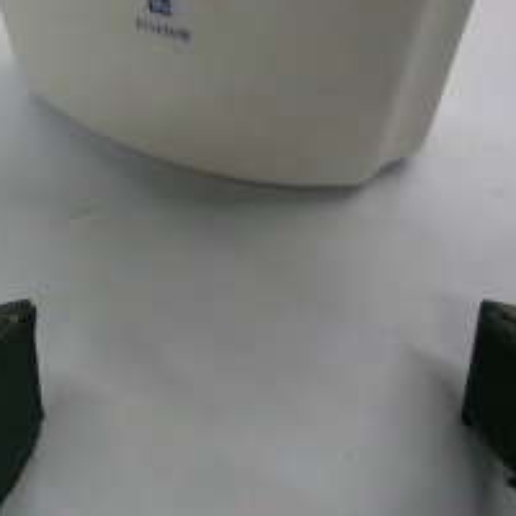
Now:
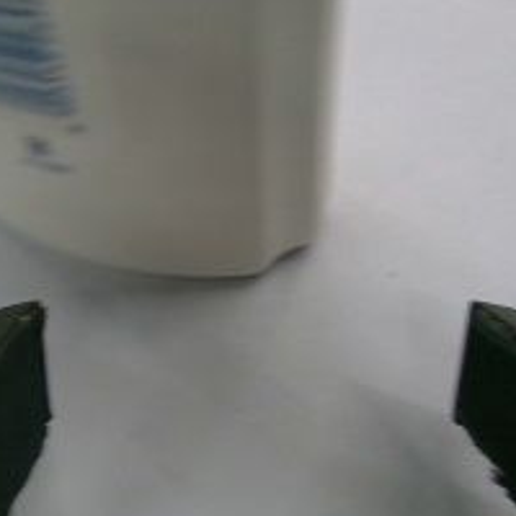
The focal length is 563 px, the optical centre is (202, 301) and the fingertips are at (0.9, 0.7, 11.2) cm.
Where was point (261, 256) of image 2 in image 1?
[370, 162]
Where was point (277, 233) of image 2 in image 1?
[392, 140]
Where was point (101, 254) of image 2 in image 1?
[186, 156]
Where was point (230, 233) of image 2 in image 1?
[342, 139]
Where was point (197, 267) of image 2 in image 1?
[296, 171]
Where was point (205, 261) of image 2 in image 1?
[306, 165]
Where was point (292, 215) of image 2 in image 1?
[411, 121]
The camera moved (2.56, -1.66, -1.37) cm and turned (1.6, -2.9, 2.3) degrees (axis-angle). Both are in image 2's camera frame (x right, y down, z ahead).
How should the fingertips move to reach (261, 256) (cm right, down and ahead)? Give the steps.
In image 1: (370, 162)
Lens distortion: small
Corrected for the turn = (370, 162) rotated by (-1.6, 2.9, -2.3) degrees = (395, 169)
Parallax in x = 395 - 261 = 134 px
Pixels from centre = 395 - 202 = 193 px
Depth = (focal length * move right - pixels from centre * move ahead) / parallax = (563 * 2.56 - 193 * (-1.37)) / 134 = (1441.28 - (-264.41)) / 134 = 1705.69 / 134 = 12.7 cm
Right of the camera = (x - centre x) * depth / focal length = (261 - 202) * 12.7 / 563 = 1.3 cm
Down from the camera = (y - centre y) * depth / focal length = (256 - 301) * 12.7 / 563 = -1.0 cm
Offset = (right, down, depth) - fingertips = (1.3, -1.0, 12.7) - (0.9, 0.7, 11.2) = (0.4, -1.7, 1.5) cm
Between the fingers? no
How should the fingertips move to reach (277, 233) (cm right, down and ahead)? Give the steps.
In image 1: (392, 140)
Lens distortion: small
Corrected for the turn = (392, 140) rotated by (-1.6, 2.9, -2.3) degrees = (416, 146)
Parallax in x = 416 - 277 = 139 px
Pixels from centre = 416 - 202 = 214 px
Depth = (focal length * move right - pixels from centre * move ahead) / parallax = (563 * 2.56 - 214 * (-1.37)) / 139 = (1441.28 - (-293.18)) / 139 = 1734.46 / 139 = 12.5 cm
Right of the camera = (x - centre x) * depth / focal length = (277 - 202) * 12.5 / 563 = 1.7 cm
Down from the camera = (y - centre y) * depth / focal length = (233 - 301) * 12.5 / 563 = -1.5 cm
Offset = (right, down, depth) - fingertips = (1.7, -1.5, 12.5) - (0.9, 0.7, 11.2) = (0.8, -2.2, 1.3) cm
Between the fingers? no
